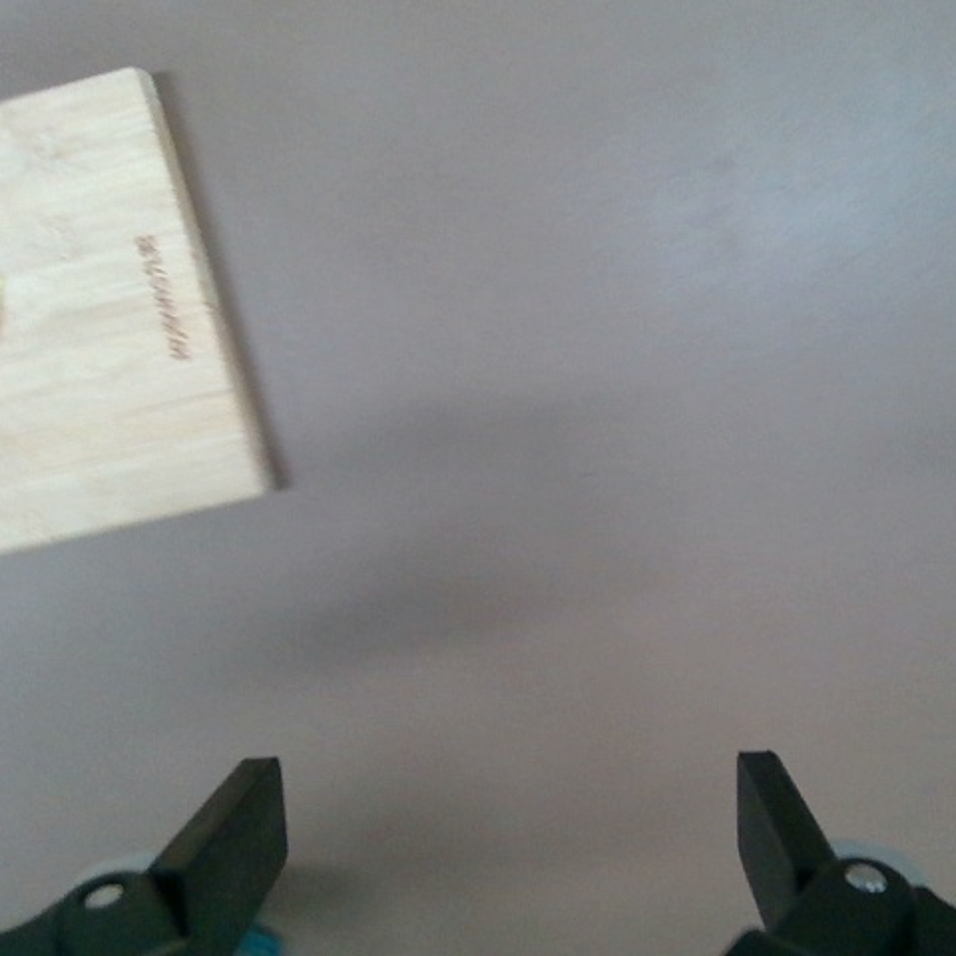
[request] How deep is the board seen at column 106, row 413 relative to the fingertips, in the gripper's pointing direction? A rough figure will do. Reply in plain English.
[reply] Counting only the direction the gripper points, the board seen at column 106, row 413 is ahead of the jaw tips by 11 inches.
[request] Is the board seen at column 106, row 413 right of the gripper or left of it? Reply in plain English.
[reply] Horizontally, the board seen at column 106, row 413 is offset from the gripper to the left.
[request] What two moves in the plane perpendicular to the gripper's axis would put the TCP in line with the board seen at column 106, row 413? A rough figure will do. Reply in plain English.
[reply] The alignment correction needed for the board seen at column 106, row 413 in the gripper's frame is 10 inches to the left and 3 inches up.
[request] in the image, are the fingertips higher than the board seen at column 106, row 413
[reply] No.
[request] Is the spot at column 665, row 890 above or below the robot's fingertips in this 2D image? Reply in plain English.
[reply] The spot at column 665, row 890 appears below the robot's fingertips in the 2D image.
